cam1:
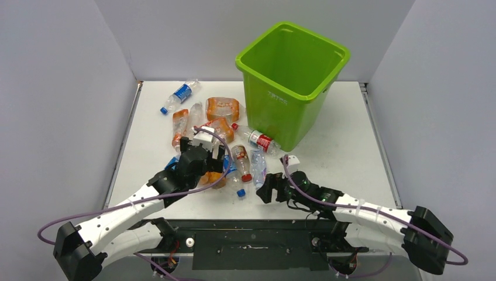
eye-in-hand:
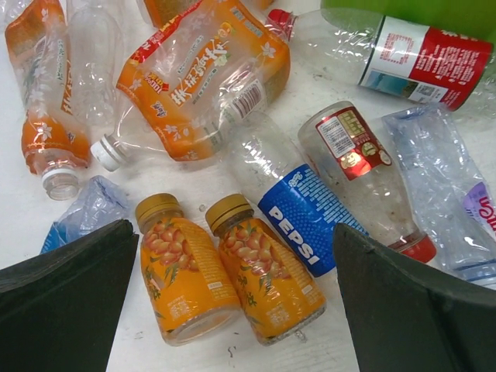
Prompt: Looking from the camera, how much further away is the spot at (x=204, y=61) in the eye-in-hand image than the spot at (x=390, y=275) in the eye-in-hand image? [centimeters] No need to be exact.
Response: ~21 cm.

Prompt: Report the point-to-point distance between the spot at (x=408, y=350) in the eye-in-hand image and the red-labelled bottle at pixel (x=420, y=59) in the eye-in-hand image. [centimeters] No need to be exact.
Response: ~27 cm.

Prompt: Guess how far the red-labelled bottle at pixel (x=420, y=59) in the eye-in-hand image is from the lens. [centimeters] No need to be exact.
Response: ~28 cm.

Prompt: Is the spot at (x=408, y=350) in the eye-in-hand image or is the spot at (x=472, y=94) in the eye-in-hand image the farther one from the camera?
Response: The spot at (x=472, y=94) in the eye-in-hand image.

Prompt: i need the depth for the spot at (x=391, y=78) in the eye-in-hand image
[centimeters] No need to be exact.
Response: ~30 cm.

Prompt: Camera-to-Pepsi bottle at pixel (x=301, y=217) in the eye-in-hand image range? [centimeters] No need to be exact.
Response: ~26 cm.

